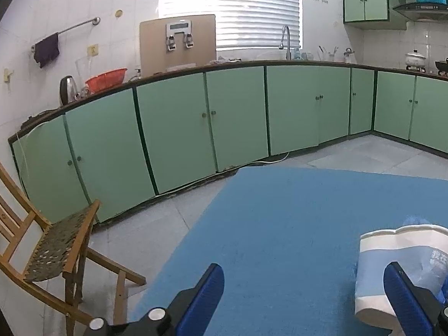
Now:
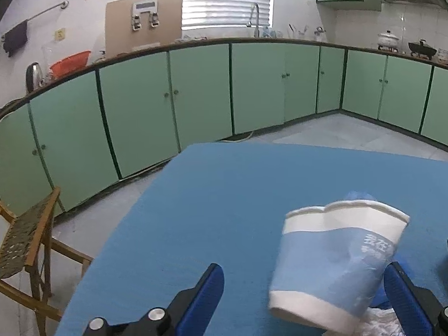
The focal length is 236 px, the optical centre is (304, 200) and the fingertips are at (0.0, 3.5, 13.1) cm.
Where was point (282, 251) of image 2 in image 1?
[360, 265]
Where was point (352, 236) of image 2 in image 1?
[422, 252]
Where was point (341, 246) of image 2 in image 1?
[414, 260]
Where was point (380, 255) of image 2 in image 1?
[443, 266]
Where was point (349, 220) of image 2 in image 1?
[418, 240]
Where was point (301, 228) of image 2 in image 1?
[377, 247]
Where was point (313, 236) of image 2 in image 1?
[388, 253]
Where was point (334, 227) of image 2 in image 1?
[406, 246]
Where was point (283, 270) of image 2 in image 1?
[364, 281]
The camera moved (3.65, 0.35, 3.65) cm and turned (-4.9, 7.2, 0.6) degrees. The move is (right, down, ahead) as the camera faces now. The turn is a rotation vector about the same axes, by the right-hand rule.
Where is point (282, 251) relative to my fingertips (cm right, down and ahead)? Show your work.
Same point in image 1: (360, 265)
Lens distortion: too large to triangulate
Depth ~ 14.0 cm
Right of the camera = (x - centre x) * depth / focal length = (282 - 304) * 14.0 / 236 = -1.3 cm
Down from the camera = (y - centre y) * depth / focal length = (251 - 200) * 14.0 / 236 = 3.0 cm
From the fingertips = (right, down, depth) - fingertips = (-1.3, 3.0, 14.0) - (0.0, 3.5, 13.1) = (-1.3, -0.5, 0.9) cm
Between the fingers? maybe
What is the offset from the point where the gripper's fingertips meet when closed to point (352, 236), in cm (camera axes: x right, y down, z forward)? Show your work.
Same point in image 1: (422, 252)
Lens distortion: too large to triangulate
Depth ~ 12.2 cm
Right of the camera = (x - centre x) * depth / focal length = (352 - 304) * 12.2 / 236 = 2.5 cm
Down from the camera = (y - centre y) * depth / focal length = (236 - 200) * 12.2 / 236 = 1.9 cm
From the fingertips = (right, down, depth) - fingertips = (2.5, 1.9, 12.2) - (0.0, 3.5, 13.1) = (2.5, -1.6, -0.9) cm
Between the fingers? maybe
